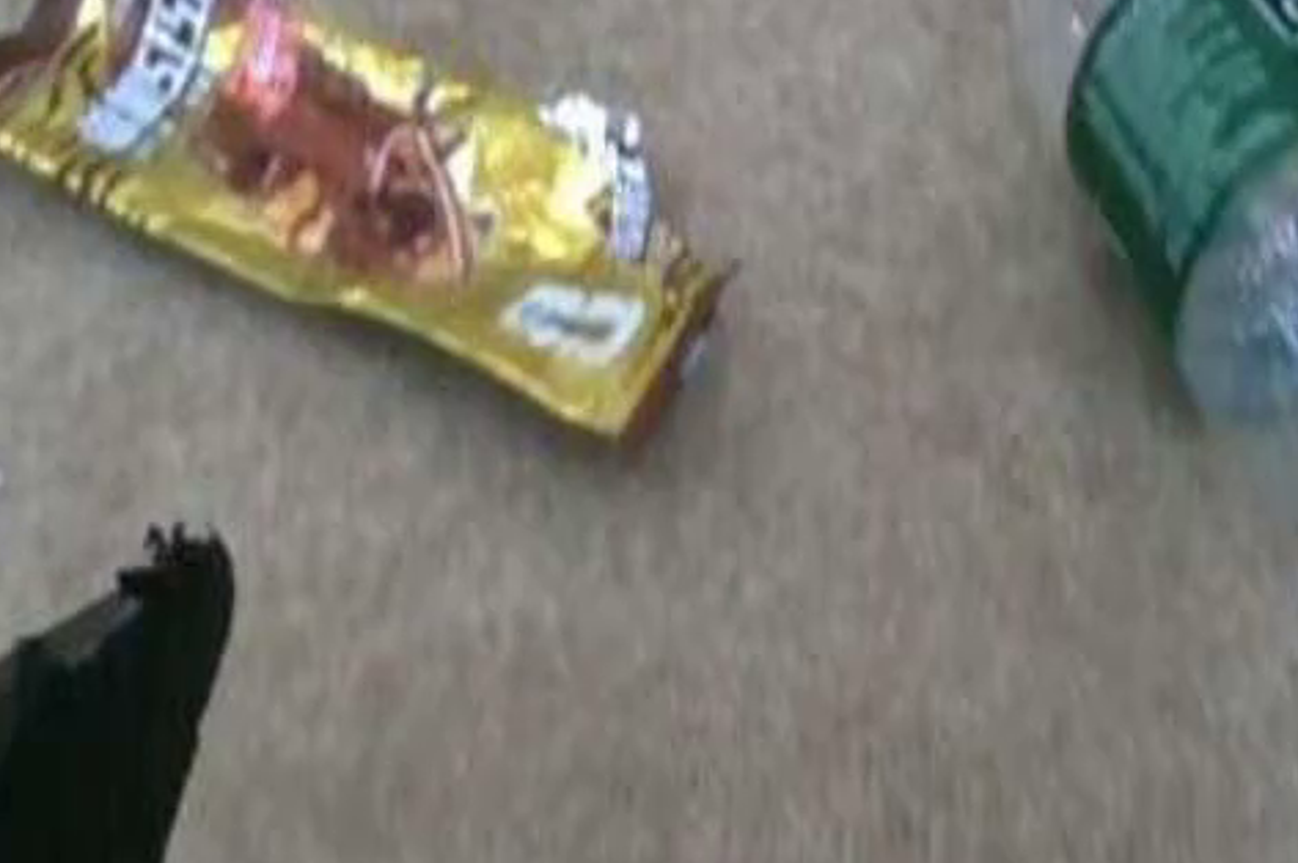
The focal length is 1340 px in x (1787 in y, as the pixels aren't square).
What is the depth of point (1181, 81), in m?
0.268
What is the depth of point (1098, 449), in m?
0.299
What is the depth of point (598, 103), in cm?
35.3
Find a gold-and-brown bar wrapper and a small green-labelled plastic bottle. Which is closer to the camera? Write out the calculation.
Gold-and-brown bar wrapper: pixel (342, 158), depth ≈ 34.1 cm
Small green-labelled plastic bottle: pixel (1249, 119), depth ≈ 25.5 cm
Comparison: 25.5 < 34.1
Answer: small green-labelled plastic bottle
